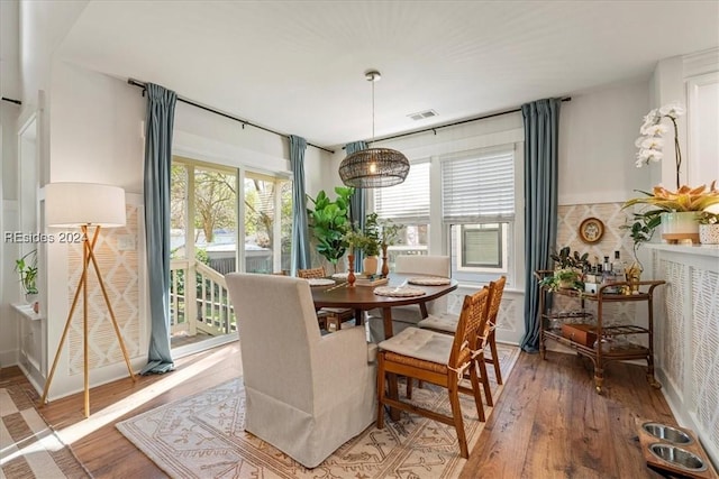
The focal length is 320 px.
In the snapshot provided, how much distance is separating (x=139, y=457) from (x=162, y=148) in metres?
2.51

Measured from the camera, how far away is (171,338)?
3463 millimetres

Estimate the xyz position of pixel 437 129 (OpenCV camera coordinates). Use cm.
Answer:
(102, -144, 426)

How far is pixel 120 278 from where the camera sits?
2887 mm

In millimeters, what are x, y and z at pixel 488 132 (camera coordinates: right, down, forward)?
(1543, -1280, 3891)

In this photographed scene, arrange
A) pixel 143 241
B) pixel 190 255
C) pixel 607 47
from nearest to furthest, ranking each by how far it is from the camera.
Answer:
pixel 607 47 < pixel 143 241 < pixel 190 255

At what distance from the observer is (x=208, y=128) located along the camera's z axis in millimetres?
3621

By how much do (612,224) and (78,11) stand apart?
4.71 meters

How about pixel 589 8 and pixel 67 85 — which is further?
pixel 67 85

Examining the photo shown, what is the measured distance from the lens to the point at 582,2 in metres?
2.03

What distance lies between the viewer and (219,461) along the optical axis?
1786 mm

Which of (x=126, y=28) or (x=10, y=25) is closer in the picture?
(x=126, y=28)

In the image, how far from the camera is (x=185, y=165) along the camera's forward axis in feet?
11.6

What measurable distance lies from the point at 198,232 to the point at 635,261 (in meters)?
4.53

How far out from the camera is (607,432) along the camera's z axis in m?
2.02

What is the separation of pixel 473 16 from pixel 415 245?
9.35 ft

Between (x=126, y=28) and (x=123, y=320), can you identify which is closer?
(x=126, y=28)

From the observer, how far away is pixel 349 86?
3150 mm

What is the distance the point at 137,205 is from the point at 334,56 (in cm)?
221

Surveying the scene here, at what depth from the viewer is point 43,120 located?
2.65 metres

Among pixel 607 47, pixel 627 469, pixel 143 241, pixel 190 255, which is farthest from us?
pixel 190 255

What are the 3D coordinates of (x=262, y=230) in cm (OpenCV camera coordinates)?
(-132, -12, 440)

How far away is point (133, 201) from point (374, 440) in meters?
2.85
